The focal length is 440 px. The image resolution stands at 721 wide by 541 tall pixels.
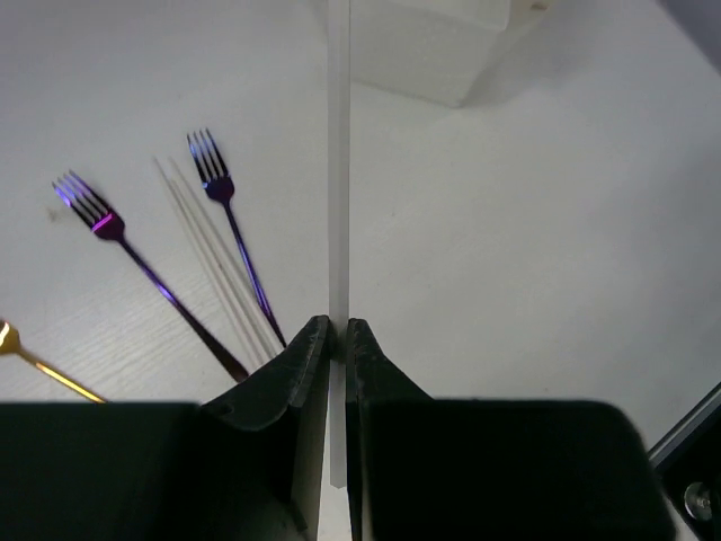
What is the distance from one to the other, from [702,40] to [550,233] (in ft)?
0.998

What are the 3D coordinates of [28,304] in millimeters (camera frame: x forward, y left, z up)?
(331, 249, -21)

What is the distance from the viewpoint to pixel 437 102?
0.408m

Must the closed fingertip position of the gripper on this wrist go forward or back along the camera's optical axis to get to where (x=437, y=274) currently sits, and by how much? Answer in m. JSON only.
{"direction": "forward", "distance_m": 0.226}

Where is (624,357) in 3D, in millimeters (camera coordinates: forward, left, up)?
(380, -234, -70)

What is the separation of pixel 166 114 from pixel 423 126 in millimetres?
226

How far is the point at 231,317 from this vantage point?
0.345 m

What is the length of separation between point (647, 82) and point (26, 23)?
23.10 inches

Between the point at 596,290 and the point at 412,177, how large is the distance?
192mm

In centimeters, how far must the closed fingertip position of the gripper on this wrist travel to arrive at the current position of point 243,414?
7.9

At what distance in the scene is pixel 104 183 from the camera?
35.6 cm

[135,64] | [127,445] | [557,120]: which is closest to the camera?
[127,445]

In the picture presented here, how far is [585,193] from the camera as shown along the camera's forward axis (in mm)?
410

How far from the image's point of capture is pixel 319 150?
15.19 inches

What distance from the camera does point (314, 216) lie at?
37.3cm

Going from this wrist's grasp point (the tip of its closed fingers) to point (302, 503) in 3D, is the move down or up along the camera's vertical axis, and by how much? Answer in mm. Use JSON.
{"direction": "down", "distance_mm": 36}

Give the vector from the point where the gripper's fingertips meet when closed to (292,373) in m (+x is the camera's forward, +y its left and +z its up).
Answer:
(-0.054, 0.008, -0.004)

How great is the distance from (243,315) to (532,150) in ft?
0.989

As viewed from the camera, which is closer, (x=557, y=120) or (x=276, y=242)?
(x=276, y=242)

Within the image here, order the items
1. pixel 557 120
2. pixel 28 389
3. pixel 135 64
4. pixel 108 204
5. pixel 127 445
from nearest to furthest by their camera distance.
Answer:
pixel 127 445, pixel 28 389, pixel 108 204, pixel 135 64, pixel 557 120

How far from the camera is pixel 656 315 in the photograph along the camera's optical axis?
39.3 centimetres

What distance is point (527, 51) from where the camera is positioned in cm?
43.5

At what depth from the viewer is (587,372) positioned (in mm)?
373

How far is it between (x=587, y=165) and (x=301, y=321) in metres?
0.307

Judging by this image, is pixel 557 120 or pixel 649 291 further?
pixel 557 120

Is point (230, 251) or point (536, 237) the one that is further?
point (536, 237)

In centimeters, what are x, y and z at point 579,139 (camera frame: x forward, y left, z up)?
(42.1, -21.6, 13.3)
